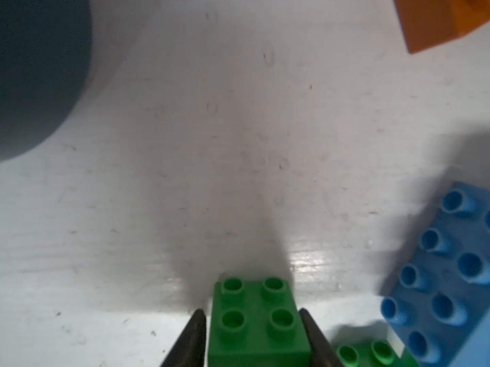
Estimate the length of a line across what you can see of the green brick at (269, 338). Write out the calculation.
True size ≈ 3.1 cm
Opposite edges: (210, 338), (307, 338)
Apparent size = 307 - 210 = 97 px
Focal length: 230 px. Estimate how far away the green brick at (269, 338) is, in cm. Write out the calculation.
Distance from the camera = focal length · true size / apparent size = 230 · 3.1 / 97 = 7.4 cm
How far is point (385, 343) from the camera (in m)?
0.106
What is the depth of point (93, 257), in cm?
9.1
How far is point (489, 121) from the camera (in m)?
0.085
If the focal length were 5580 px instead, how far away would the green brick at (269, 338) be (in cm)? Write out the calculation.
Distance from the camera = focal length · true size / apparent size = 5580 · 3.1 / 97 = 178.3 cm
